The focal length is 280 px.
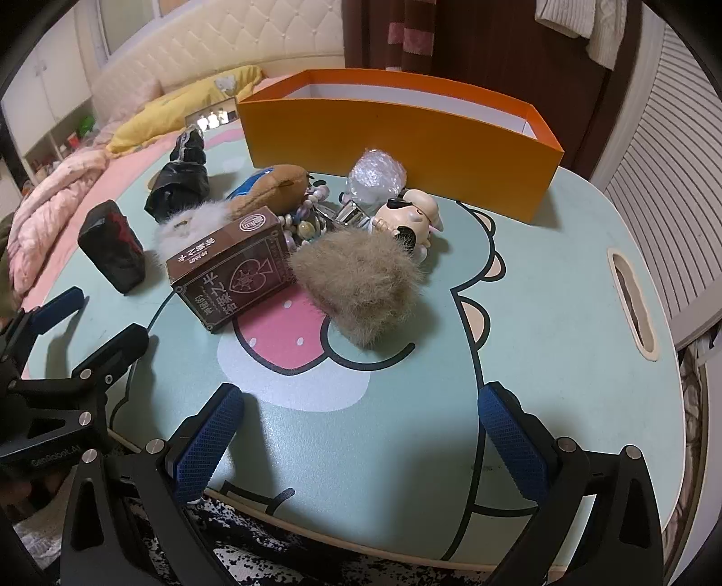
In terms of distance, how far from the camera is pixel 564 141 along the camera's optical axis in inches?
21.32

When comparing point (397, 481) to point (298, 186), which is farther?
point (298, 186)

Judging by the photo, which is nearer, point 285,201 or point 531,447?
point 531,447

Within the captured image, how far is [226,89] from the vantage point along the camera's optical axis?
0.53 meters

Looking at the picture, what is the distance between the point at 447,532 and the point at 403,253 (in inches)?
4.57

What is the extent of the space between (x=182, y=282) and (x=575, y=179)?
382mm

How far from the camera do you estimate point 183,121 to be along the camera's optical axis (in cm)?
53.6

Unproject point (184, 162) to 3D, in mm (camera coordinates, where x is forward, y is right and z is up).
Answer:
(164, -138, 113)

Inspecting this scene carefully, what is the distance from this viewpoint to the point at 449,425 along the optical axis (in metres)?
0.11

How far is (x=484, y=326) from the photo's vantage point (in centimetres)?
13.3

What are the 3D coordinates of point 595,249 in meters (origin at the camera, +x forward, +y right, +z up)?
(0.168, 0.197, 0.048)

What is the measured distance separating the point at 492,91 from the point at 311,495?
337 mm

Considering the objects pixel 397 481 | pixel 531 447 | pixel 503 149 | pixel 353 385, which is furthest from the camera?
pixel 503 149

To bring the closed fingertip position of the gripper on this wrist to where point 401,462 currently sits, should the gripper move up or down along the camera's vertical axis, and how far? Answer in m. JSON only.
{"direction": "down", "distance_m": 0.027}

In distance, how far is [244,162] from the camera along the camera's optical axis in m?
0.23

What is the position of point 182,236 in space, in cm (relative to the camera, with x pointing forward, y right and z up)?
(13.5, -10.5, 4.1)

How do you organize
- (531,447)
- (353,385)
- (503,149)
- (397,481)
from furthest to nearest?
(503,149)
(353,385)
(397,481)
(531,447)

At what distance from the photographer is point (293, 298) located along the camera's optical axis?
0.14 meters

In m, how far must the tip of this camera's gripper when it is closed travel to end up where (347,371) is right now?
0.01

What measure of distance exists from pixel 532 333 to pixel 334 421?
0.366 ft

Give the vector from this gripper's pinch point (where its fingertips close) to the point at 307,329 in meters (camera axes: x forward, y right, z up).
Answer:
(0.003, -0.027, 0.025)

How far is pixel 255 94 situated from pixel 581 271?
299 millimetres

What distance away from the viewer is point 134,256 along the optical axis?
0.452ft

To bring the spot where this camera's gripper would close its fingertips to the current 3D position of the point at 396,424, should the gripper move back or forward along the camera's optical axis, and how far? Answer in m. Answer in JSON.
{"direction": "back", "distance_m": 0.020}

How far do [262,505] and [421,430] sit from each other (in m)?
0.07

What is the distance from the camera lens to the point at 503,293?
144mm

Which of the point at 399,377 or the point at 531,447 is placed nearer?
the point at 531,447
